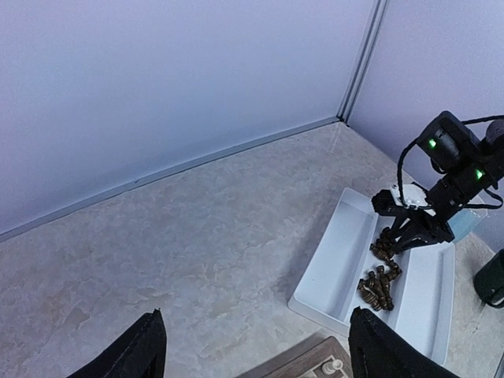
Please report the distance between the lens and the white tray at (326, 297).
0.388 m

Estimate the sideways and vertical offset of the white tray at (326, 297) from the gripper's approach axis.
right: 0.110 m, down: 0.229 m

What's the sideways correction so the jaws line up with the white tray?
right: 0.110 m

